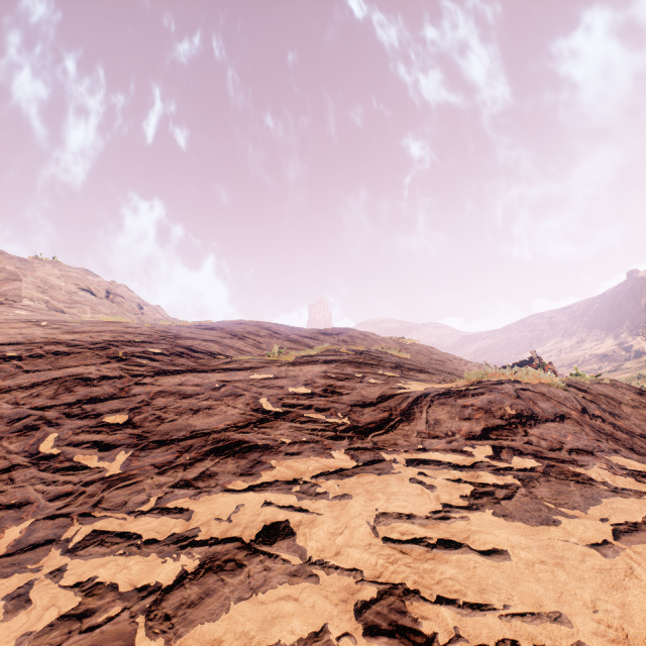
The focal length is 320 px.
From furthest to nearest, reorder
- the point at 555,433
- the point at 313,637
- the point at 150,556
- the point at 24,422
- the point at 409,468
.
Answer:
the point at 24,422 > the point at 555,433 > the point at 409,468 > the point at 150,556 > the point at 313,637

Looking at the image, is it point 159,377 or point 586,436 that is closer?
point 586,436

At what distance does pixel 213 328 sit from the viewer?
491 inches

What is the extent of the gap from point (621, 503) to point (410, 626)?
238 cm

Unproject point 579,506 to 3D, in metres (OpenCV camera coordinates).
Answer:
(2.11, 1.50, 2.65)

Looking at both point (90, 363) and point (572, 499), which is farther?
point (90, 363)

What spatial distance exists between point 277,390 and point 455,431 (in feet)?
10.5

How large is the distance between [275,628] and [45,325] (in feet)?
40.2

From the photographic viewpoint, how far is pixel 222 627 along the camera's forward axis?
1.66 meters

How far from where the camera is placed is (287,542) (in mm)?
2305

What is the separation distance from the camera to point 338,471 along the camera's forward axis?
337 centimetres

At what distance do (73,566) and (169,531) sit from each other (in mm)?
607

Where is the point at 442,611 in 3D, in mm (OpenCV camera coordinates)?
(604, 1456, 1632)

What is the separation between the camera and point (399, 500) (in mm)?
2764

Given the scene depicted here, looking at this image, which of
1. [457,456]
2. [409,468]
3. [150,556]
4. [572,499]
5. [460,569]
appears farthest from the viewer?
[457,456]

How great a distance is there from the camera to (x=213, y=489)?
126 inches

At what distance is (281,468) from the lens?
3.49 m

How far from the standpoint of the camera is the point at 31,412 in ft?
17.4

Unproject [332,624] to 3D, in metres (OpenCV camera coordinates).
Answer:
(0.05, 1.52, 1.63)

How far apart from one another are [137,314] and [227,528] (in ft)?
103

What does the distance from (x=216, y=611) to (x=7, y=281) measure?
30.0 meters

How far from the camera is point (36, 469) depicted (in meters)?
3.82

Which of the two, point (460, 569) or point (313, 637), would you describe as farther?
point (460, 569)
